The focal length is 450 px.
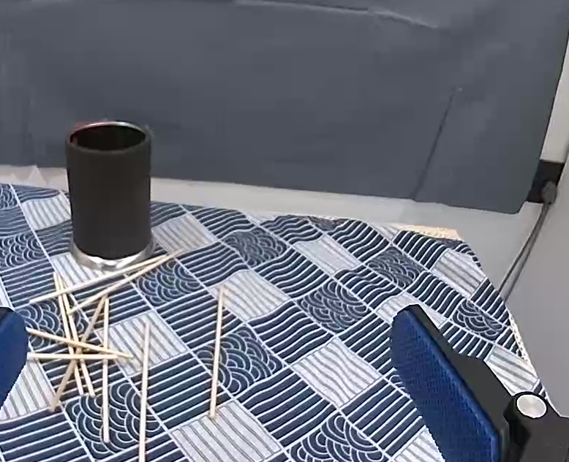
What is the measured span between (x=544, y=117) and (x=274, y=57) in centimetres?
51.0

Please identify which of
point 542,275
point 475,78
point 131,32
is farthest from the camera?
point 542,275

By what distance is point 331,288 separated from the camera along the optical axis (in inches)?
22.88

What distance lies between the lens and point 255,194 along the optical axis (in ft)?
2.52

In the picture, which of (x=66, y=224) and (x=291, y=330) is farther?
(x=66, y=224)

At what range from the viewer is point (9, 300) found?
1.495 ft

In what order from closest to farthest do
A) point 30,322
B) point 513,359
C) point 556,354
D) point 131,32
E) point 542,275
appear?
point 30,322, point 513,359, point 131,32, point 556,354, point 542,275

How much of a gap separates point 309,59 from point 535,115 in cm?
43.4

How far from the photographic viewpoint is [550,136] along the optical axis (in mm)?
739

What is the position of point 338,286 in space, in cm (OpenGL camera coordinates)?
(7.2, -7.3, -58.2)

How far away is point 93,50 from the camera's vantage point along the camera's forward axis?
0.61 metres

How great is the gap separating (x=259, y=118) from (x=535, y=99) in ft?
1.64

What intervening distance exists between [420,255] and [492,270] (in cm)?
34.8

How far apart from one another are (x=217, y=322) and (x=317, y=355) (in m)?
0.12

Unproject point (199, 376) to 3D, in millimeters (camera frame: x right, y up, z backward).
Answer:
(-81, -148, -431)

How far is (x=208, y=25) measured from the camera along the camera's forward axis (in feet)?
1.98

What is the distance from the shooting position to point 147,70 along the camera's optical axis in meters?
0.64

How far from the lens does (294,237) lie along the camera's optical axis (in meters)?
0.64

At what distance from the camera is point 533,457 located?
0.205 feet

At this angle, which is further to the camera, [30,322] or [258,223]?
[258,223]

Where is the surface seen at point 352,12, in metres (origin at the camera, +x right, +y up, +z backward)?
(0.111, 0.316, -0.606)

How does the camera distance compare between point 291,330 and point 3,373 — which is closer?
point 3,373

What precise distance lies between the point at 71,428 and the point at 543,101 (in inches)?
33.44
